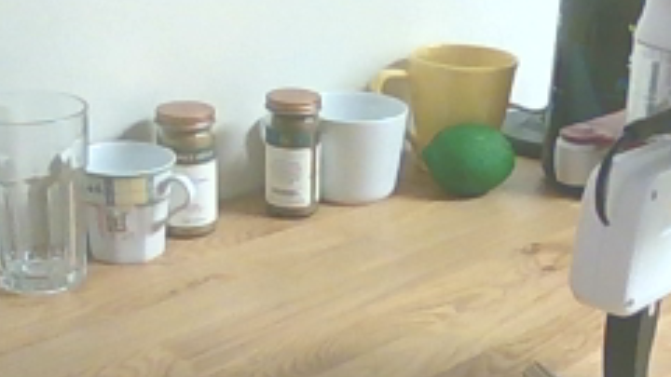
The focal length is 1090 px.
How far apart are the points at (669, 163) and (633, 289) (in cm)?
6.5
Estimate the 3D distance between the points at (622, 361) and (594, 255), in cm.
8.6
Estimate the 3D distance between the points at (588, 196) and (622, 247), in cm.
3.1
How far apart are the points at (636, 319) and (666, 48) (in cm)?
14.3
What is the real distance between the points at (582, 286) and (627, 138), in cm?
7.8
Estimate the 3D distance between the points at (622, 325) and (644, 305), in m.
0.020
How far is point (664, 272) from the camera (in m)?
0.566
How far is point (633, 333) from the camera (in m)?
0.589
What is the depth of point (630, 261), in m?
0.537
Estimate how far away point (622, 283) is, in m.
0.539
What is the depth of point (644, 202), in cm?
53.0
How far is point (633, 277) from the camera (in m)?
0.543
